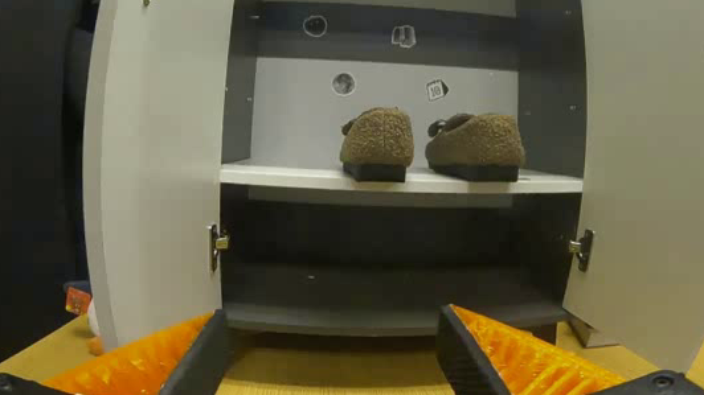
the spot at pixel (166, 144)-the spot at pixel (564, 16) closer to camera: the spot at pixel (166, 144)
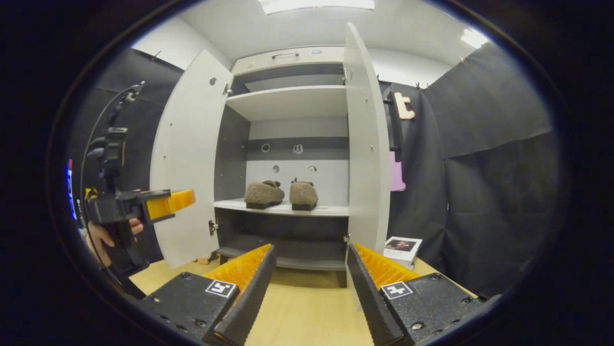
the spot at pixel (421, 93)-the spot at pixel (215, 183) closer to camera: the spot at pixel (215, 183)
